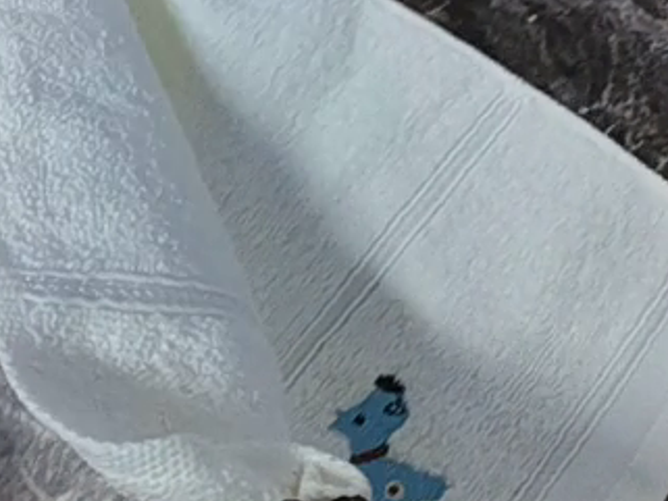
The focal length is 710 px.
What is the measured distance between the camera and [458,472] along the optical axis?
0.180 meters

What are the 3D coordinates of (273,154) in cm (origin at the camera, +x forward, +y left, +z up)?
(19.8, 1.7, 2.7)

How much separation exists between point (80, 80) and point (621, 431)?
16.7 cm

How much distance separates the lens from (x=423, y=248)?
0.629ft

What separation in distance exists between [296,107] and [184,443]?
11.3 centimetres

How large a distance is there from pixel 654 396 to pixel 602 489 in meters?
0.029

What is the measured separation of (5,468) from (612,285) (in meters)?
0.181

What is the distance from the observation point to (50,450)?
0.189 meters

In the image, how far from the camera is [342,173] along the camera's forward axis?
19.7 centimetres

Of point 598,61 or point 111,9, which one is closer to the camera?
point 111,9

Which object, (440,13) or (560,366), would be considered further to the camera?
(440,13)

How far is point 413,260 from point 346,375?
3.5cm

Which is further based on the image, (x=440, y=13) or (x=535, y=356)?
(x=440, y=13)

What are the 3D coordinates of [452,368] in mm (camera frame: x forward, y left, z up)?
(185, -31, -31)

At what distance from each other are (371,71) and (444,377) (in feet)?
0.292

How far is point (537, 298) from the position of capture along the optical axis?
0.187 metres

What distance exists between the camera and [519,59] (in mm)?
201

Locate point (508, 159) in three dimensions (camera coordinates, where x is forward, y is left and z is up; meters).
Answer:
(0.195, -0.049, 0.025)

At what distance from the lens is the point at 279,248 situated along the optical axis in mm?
194

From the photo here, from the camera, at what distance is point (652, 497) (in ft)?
0.575

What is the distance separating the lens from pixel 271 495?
4.23 inches
